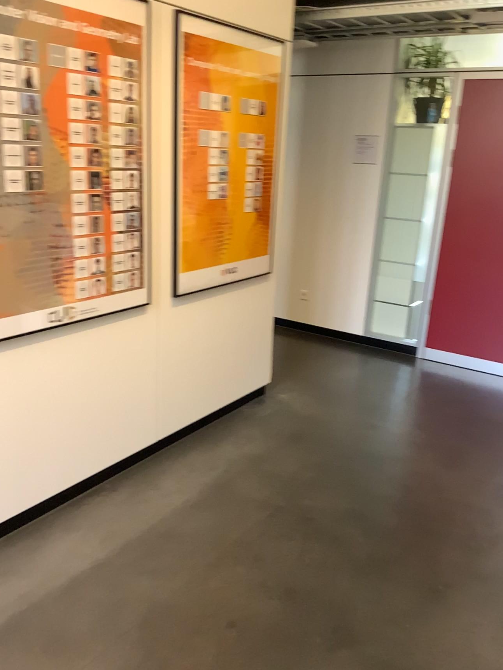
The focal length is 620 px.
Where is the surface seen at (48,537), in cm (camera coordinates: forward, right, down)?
(255, -84, 83)

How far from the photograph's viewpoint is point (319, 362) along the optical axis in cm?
483

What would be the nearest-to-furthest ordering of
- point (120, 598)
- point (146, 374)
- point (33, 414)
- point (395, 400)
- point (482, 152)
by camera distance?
point (120, 598)
point (33, 414)
point (146, 374)
point (395, 400)
point (482, 152)

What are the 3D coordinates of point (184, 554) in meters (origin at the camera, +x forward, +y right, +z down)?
(2.49, -0.27, 0.88)

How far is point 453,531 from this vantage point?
2.76m

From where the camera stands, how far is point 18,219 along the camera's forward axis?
227 centimetres

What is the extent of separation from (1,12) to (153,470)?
208 centimetres

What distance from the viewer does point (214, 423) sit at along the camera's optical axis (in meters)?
3.68

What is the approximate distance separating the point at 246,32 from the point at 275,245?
1.97 metres

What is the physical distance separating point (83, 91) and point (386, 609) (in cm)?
226

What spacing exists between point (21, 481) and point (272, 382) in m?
2.13

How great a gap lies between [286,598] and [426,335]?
122 inches

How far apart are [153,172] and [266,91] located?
1.06 metres

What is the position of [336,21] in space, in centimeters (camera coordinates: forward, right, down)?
(367, 50, -184)

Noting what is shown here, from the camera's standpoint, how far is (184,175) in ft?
10.0

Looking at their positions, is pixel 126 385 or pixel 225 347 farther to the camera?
pixel 225 347

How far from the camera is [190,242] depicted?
322 centimetres

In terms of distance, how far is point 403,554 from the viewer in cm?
257

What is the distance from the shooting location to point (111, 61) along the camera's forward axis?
98.5 inches

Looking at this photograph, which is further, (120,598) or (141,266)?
(141,266)

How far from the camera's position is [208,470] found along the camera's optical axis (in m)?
3.16

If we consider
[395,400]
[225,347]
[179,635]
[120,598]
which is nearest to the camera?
[179,635]

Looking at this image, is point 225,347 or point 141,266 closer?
point 141,266
